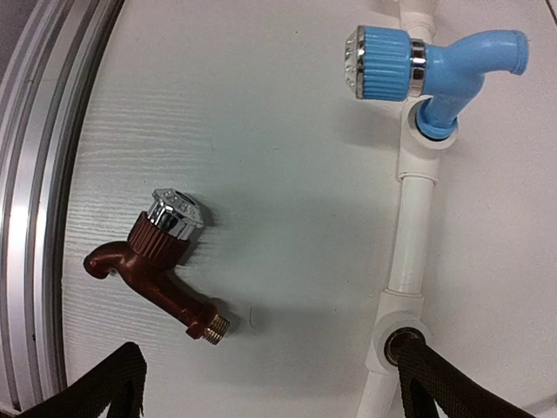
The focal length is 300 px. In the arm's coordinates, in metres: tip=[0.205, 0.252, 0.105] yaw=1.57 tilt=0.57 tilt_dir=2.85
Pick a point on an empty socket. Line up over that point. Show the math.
Empty socket: at (396, 340)
Going straight down, the gripper lands at: (246, 295)
Offset right in the picture ≈ 0.088 m
Offset up in the picture ≈ -0.026 m
Picture right, in the arm's axes = (cos(yaw), sin(yaw)) = (cos(1.57), sin(1.57)) = (0.001, 1.000)
Picture up, in the arm's axes = (-sin(yaw), cos(yaw)) = (-1.000, 0.001)
Move = offset right * picture right + offset up * picture up = 0.088 * (0.001, 1.000) + (-0.026) * (-1.000, 0.001) = (0.026, 0.088) m
Target = tip + move = (0.205, 0.252) + (0.026, 0.088) = (0.231, 0.340) m
Distance to move = sqrt(0.026^2 + 0.088^2) = 0.092 m
Lined up before the move (within 0.02 m)? 0.092 >= 0.02, so no
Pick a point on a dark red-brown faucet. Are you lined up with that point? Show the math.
Dark red-brown faucet: at (157, 262)
Going straight down, the gripper lands at: (246, 295)
Offset right in the picture ≈ -0.057 m
Offset up in the picture ≈ 0.025 m
Picture right, in the arm's axes = (cos(yaw), sin(yaw)) = (cos(1.57), sin(1.57)) = (0.001, 1.000)
Picture up, in the arm's axes = (-sin(yaw), cos(yaw)) = (-1.000, 0.001)
Move = offset right * picture right + offset up * picture up = -0.057 * (0.001, 1.000) + 0.025 * (-1.000, 0.001) = (-0.025, -0.057) m
Target = tip + move = (0.205, 0.252) + (-0.025, -0.057) = (0.180, 0.195) m
Distance to move = sqrt((-0.025)^2 + (-0.057)^2) = 0.062 m
Lined up (within 0.02 m)? 0.062 >= 0.02, so no
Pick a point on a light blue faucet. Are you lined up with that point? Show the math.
Light blue faucet: at (435, 65)
Going straight down, the gripper lands at: (246, 295)
Offset right in the picture ≈ 0.072 m
Offset up in the picture ≈ 0.116 m
Picture right, in the arm's axes = (cos(yaw), sin(yaw)) = (cos(1.57), sin(1.57)) = (0.001, 1.000)
Picture up, in the arm's axes = (-sin(yaw), cos(yaw)) = (-1.000, 0.001)
Move = offset right * picture right + offset up * picture up = 0.072 * (0.001, 1.000) + 0.116 * (-1.000, 0.001) = (-0.116, 0.072) m
Target = tip + move = (0.205, 0.252) + (-0.116, 0.072) = (0.089, 0.324) m
Distance to move = sqrt((-0.116)^2 + 0.072^2) = 0.137 m
Lined up (within 0.02 m)? 0.137 >= 0.02, so no
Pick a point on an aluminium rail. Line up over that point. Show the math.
Aluminium rail: at (35, 219)
Going straight down, the gripper lands at: (246, 295)
Offset right in the picture ≈ -0.164 m
Offset up in the picture ≈ 0.052 m
Picture right, in the arm's axes = (cos(yaw), sin(yaw)) = (cos(1.57), sin(1.57)) = (0.001, 1.000)
Picture up, in the arm's axes = (-sin(yaw), cos(yaw)) = (-1.000, 0.001)
Move = offset right * picture right + offset up * picture up = -0.164 * (0.001, 1.000) + 0.052 * (-1.000, 0.001) = (-0.052, -0.164) m
Target = tip + move = (0.205, 0.252) + (-0.052, -0.164) = (0.153, 0.088) m
Distance to move = sqrt((-0.052)^2 + (-0.164)^2) = 0.172 m
Lined up before the move (within 0.02 m)? 0.172 >= 0.02, so no
